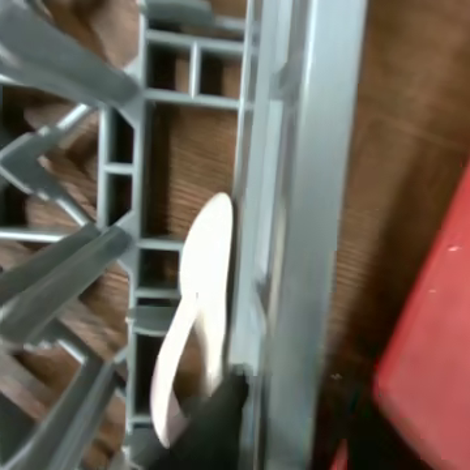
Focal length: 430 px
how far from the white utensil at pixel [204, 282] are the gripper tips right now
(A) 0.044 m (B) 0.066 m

A

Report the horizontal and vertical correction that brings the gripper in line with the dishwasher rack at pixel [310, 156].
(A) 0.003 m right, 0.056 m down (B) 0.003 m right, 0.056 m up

B

